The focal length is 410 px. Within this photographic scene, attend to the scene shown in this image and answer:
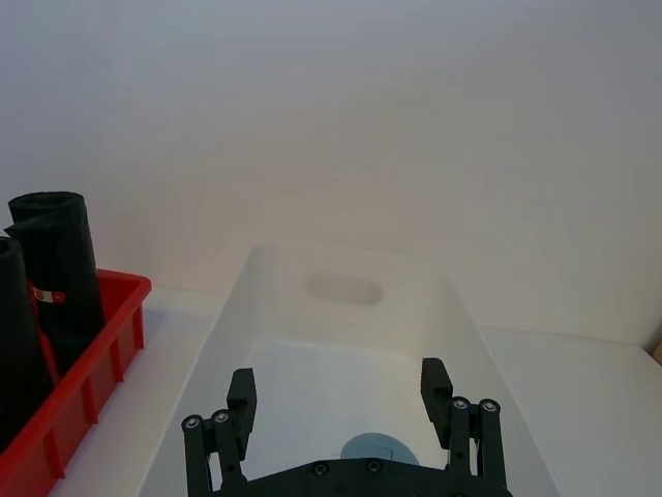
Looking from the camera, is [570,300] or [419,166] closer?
[419,166]

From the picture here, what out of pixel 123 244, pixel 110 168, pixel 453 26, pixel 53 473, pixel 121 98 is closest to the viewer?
pixel 53 473

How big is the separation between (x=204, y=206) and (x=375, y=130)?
0.677ft

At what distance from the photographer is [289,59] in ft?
1.284

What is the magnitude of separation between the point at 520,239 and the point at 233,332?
1.096ft

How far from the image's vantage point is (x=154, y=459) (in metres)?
0.180

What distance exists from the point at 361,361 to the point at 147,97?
34.7 centimetres

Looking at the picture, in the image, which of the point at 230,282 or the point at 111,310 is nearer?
the point at 111,310

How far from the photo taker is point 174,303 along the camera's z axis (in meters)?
0.477

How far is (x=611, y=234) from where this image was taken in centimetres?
45.5

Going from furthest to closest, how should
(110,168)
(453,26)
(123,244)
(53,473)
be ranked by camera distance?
(123,244) → (110,168) → (453,26) → (53,473)

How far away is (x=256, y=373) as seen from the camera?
1.286 feet

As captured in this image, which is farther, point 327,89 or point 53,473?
point 327,89

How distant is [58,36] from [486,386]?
48.7cm

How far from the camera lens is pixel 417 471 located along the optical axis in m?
0.110

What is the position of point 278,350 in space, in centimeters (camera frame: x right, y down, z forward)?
(-5.2, 10.5, 42.3)

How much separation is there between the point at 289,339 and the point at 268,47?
293mm

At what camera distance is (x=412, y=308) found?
1.347 ft

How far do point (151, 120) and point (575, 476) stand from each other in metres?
0.509

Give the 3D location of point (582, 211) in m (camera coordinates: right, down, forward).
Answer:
(0.279, -0.041, 0.445)

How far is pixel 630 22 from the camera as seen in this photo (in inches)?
14.53

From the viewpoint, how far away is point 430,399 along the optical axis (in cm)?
15.1

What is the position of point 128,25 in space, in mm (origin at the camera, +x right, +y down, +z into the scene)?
(-190, -212, 382)
